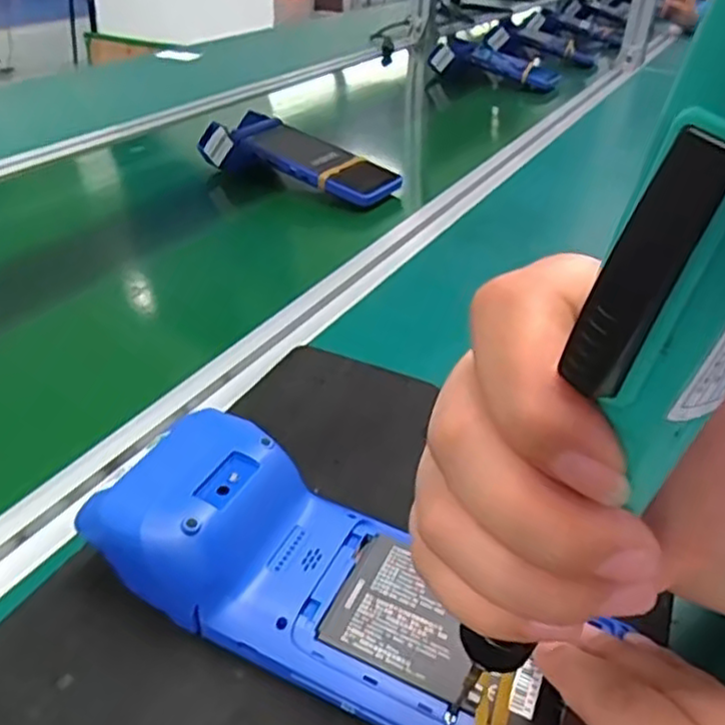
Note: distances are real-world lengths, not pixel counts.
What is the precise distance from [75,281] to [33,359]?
85 millimetres

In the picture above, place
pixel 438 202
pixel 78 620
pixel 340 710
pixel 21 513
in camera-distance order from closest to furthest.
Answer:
pixel 340 710, pixel 78 620, pixel 21 513, pixel 438 202

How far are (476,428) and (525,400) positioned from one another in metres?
0.016

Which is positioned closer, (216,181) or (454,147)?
(216,181)

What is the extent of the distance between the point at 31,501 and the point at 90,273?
37.2 centimetres

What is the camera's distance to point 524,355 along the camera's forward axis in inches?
5.16

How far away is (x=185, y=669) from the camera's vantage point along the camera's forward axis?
0.269 metres

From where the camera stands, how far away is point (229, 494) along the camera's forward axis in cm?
28.1

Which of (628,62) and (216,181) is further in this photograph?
(628,62)

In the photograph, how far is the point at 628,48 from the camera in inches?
50.75

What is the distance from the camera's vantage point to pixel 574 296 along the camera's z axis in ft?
0.446

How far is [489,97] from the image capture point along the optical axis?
116.8 centimetres

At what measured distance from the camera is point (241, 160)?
73.8cm

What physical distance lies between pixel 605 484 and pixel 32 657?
240mm

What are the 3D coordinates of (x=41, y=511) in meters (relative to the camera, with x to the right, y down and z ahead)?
(-0.165, 0.077, 0.354)

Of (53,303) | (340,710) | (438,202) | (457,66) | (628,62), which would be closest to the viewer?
(340,710)

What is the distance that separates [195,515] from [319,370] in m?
0.182

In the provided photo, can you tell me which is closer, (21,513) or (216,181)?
(21,513)

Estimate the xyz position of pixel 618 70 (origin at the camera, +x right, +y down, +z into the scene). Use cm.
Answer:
(49.6, -56.5, 133.2)

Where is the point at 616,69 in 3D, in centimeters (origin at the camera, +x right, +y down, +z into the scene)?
(49.7, -57.4, 134.7)

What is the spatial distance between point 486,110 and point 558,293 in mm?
1158

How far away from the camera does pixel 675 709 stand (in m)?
0.202

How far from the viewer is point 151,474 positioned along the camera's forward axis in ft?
0.938
